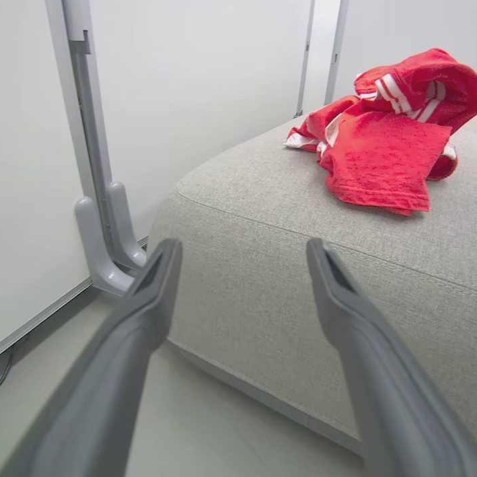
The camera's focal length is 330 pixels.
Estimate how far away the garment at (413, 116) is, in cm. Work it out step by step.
Real span: about 17.5 cm
Edge pixels: (335, 194), (465, 66)
Span in the image = sqrt((465 - 335)^2 + (194 - 66)^2) = 182 px
Depth = focal length * real span / span in the image = 330 * 17.5 / 182 = 31.7 cm
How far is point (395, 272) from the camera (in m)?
0.290
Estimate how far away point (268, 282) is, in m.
0.340
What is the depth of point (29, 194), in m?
0.486
